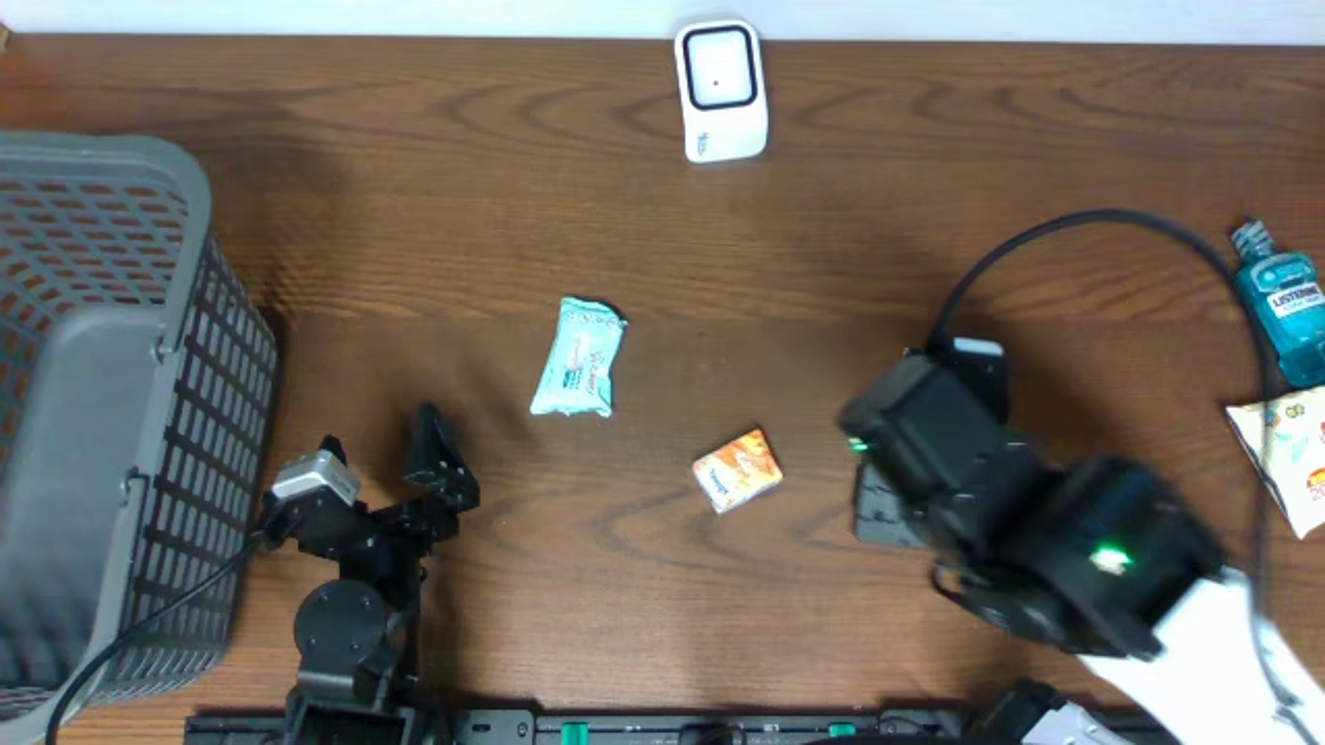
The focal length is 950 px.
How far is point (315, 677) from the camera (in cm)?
56.9
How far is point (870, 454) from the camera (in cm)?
47.7
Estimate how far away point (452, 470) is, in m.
0.726
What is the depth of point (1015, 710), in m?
0.702
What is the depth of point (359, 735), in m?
0.625
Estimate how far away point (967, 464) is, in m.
0.449
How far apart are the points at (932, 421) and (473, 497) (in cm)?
38.6
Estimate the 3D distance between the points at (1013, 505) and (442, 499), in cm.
41.6
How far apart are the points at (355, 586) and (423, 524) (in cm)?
9.7
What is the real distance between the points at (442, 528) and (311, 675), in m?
0.154
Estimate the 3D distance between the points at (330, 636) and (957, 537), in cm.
37.6
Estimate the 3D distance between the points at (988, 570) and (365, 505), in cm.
45.5
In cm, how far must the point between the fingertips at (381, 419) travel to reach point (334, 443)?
4.8
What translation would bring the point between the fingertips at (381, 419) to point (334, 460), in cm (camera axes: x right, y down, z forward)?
-4.1, 3.4, 0.9
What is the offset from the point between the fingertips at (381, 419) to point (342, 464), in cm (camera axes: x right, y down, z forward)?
-3.6, 3.7, 1.4
